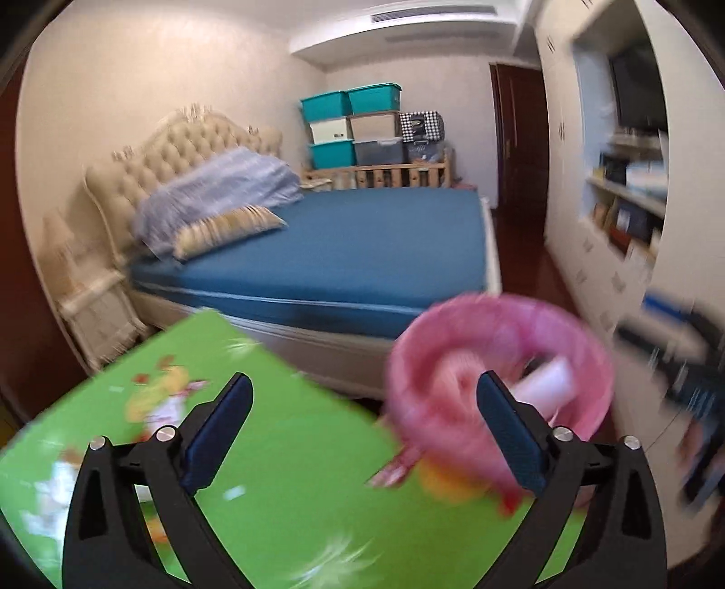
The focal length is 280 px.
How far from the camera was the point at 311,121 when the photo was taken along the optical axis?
9.369ft

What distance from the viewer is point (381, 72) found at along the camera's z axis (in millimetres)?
2934

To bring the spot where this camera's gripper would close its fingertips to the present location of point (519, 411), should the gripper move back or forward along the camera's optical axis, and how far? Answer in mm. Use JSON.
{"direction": "back", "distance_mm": 55}

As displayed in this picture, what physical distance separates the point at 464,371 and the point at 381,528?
21.6 cm

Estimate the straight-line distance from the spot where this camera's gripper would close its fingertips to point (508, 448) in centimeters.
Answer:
7.5

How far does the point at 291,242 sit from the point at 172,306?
2.283ft

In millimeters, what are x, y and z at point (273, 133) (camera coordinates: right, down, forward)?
(-942, -1709, 2398)

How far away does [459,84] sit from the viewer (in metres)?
2.680

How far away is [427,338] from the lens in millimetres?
312

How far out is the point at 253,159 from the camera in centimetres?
171.6

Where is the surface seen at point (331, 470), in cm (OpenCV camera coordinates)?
(-2.6, 13.1, 18.4)

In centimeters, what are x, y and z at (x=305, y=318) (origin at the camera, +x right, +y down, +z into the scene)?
(-18.0, 5.6, 82.1)

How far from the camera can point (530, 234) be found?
2691 millimetres

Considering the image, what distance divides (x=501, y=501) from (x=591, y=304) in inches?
61.88

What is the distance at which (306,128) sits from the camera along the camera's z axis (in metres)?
3.004

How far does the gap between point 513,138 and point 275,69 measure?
2.972m

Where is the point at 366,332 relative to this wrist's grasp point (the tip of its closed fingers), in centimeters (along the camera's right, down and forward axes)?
(0.2, 5.5, 63.5)

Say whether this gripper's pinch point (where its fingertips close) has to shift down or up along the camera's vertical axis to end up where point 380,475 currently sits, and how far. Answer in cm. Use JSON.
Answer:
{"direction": "down", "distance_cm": 9.5}

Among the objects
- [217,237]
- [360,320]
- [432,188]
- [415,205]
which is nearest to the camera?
[360,320]

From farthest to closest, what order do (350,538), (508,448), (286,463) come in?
(286,463), (350,538), (508,448)

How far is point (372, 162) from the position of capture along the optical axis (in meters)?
2.894

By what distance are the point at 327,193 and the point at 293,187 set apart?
0.934 ft

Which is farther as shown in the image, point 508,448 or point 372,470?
point 372,470

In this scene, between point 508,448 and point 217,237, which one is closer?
point 508,448

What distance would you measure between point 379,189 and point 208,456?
7.058ft

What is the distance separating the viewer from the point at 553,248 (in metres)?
2.052

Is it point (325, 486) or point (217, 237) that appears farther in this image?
point (217, 237)
